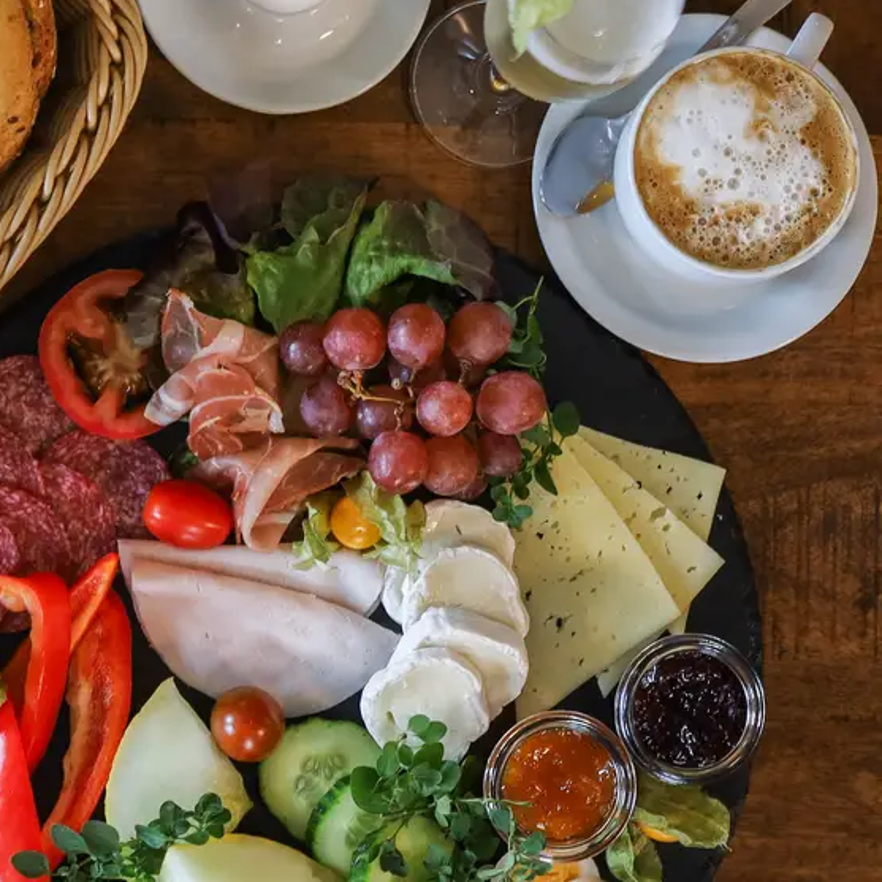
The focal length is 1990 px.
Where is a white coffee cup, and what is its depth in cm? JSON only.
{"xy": [657, 236], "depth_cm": 80.1}
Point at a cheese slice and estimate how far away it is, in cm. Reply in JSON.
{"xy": [581, 588], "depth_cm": 85.4}
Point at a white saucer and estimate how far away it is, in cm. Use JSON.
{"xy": [662, 293], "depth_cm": 84.5}
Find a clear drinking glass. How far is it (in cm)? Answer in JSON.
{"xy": [556, 57], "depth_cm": 74.9}
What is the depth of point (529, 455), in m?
0.838
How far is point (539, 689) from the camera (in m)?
0.852
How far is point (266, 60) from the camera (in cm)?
83.8
